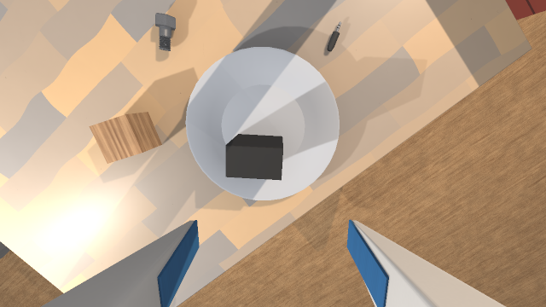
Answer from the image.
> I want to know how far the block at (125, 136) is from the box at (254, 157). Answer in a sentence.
The 3D distance between the block at (125, 136) and the box at (254, 157) comes to 0.186 metres.
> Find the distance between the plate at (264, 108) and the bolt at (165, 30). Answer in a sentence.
Measured point to point, the plate at (264, 108) and the bolt at (165, 30) are 0.172 metres apart.
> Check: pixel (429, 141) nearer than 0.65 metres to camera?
No
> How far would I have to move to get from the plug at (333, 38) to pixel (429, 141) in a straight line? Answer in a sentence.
As the crow flies, the plug at (333, 38) to pixel (429, 141) is 1.191 metres.
